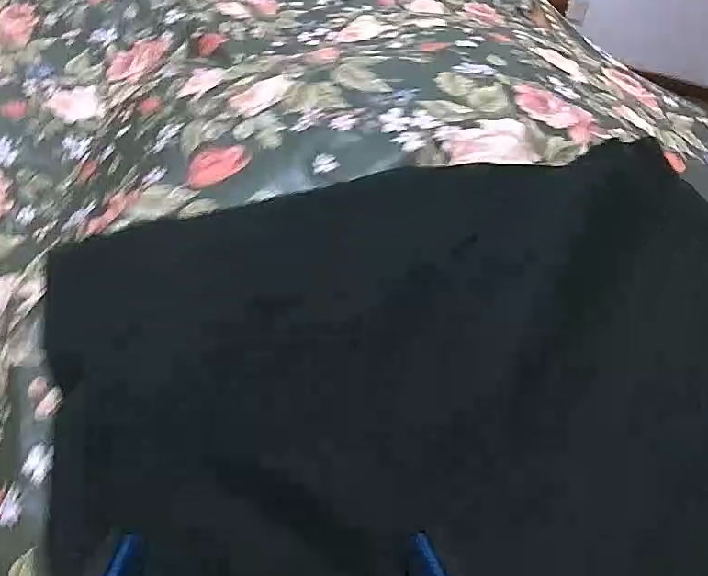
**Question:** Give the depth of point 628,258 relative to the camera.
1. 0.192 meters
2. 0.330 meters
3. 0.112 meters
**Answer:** 1

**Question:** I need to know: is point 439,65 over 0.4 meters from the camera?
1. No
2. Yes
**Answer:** 1

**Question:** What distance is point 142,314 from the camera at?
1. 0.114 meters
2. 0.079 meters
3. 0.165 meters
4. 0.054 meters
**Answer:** 3

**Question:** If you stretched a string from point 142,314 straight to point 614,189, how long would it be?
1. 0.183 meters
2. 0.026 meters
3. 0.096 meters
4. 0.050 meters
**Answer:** 1

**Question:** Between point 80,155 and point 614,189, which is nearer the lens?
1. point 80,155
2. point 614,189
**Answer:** 2

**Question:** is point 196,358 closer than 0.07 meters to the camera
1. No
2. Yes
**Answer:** 1

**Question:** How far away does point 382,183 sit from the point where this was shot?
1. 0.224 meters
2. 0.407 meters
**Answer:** 1

